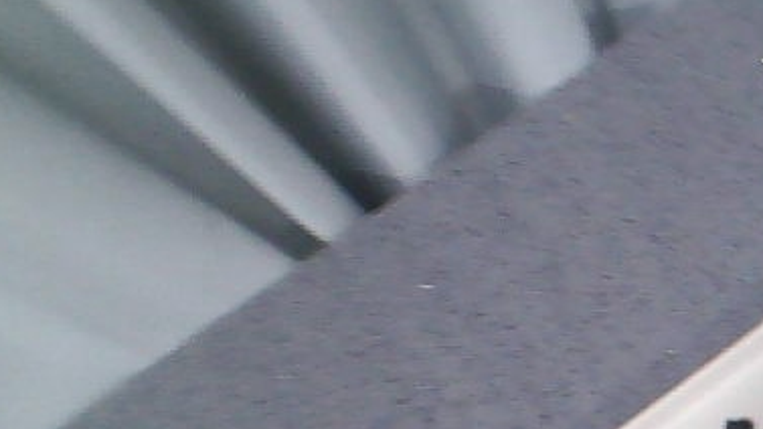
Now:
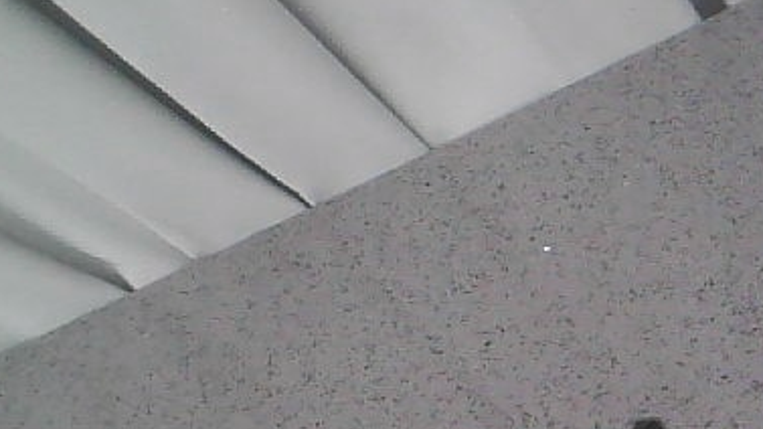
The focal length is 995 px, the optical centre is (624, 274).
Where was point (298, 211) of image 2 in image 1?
out of view
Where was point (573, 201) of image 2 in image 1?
out of view
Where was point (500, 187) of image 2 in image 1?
out of view
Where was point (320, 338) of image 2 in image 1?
out of view
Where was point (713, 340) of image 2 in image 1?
out of view
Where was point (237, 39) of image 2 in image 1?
out of view
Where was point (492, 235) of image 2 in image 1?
out of view
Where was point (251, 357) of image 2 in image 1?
out of view
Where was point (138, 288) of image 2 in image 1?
out of view
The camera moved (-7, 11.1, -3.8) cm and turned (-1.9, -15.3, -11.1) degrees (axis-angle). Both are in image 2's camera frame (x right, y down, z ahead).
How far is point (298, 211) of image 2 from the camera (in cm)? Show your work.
Match in image 1: out of view, so can't triangulate
Estimated depth: about 64.7 cm
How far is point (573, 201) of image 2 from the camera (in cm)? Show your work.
Match in image 1: out of view, so can't triangulate
Estimated depth: about 57.2 cm
